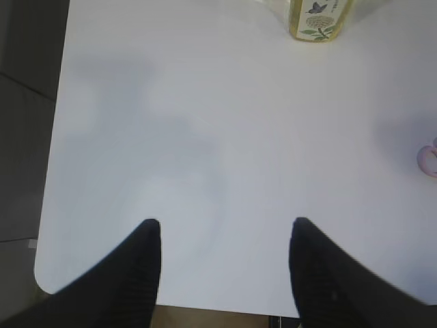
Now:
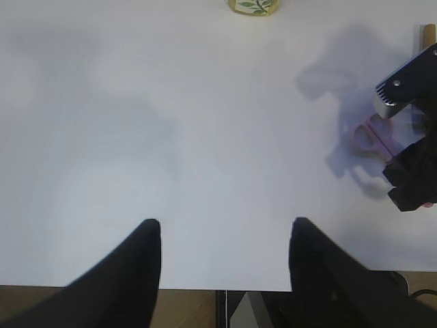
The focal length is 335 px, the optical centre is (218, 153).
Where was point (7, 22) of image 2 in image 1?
[89, 58]
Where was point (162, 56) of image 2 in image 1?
[224, 83]
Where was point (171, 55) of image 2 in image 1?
[233, 82]
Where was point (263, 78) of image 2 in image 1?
[324, 102]
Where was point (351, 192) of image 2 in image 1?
[422, 220]
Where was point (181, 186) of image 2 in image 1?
[242, 208]
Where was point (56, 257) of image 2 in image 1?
hidden
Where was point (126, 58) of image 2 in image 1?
[192, 86]
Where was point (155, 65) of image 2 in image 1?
[218, 92]
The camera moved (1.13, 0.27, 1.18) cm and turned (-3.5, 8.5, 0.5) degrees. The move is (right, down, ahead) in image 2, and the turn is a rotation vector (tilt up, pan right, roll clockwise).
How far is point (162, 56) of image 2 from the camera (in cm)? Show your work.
Match in image 1: (224, 83)
Lens distortion: small
With the camera's turn undone = (224, 83) rotated by (3.5, -8.5, -0.5) degrees = (173, 61)
Shift in x = 173 - 162 = 11 px
Pixels from centre = 173 - 218 = -45 px
Depth = (focal length * move right - pixels from centre * move ahead) / shift = (335 * 1.13 - (-45) * 1.18) / 11 = (378.55 - (-53.1)) / 11 = 431.65 / 11 = 39.2 cm
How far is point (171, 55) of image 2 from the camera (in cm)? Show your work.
Match in image 1: (233, 82)
Lens distortion: small
With the camera's turn undone = (233, 82) rotated by (3.5, -8.5, -0.5) degrees = (182, 60)
Shift in x = 182 - 171 = 11 px
Pixels from centre = 182 - 218 = -36 px
Depth = (focal length * move right - pixels from centre * move ahead) / shift = (335 * 1.13 - (-36) * 1.18) / 11 = (378.55 - (-42.48)) / 11 = 421.03 / 11 = 38.3 cm
